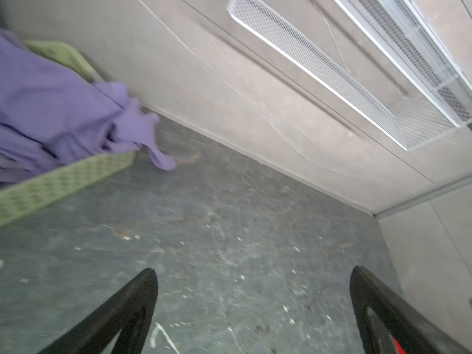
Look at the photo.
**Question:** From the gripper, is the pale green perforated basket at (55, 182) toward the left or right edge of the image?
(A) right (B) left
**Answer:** B

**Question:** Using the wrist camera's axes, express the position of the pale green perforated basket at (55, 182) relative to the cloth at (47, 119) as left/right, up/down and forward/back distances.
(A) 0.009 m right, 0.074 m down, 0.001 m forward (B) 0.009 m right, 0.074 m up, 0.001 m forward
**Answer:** A

